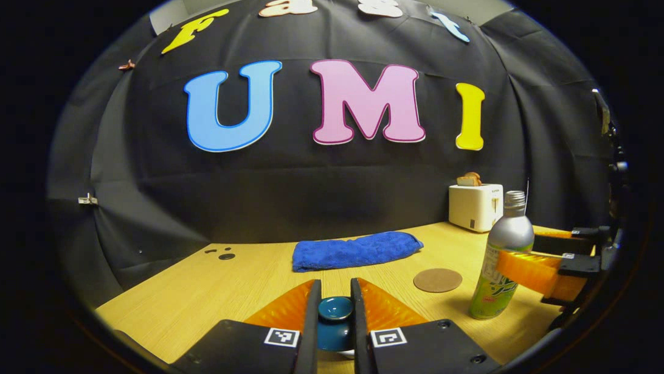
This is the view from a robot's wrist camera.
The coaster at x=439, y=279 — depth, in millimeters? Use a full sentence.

The range from the camera to the coaster at x=439, y=279 is 287 millimeters.

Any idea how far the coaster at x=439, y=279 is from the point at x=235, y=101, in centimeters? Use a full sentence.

Taking depth into account, the coaster at x=439, y=279 and the point at x=235, y=101 are 72.7 centimeters apart.

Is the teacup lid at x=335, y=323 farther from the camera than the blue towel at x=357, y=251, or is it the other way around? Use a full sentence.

In terms of distance to the camera, between the teacup lid at x=335, y=323 and the blue towel at x=357, y=251 the larger belongs to the blue towel.

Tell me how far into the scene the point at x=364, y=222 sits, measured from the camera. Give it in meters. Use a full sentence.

Measured from the camera, the point at x=364, y=222 is 0.614 meters away.

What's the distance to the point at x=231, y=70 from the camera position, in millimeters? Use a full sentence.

Relative to the camera, the point at x=231, y=70 sits at a depth of 466 millimeters.

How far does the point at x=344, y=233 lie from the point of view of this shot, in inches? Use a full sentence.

The distance from the camera to the point at x=344, y=233 is 24.1 inches.

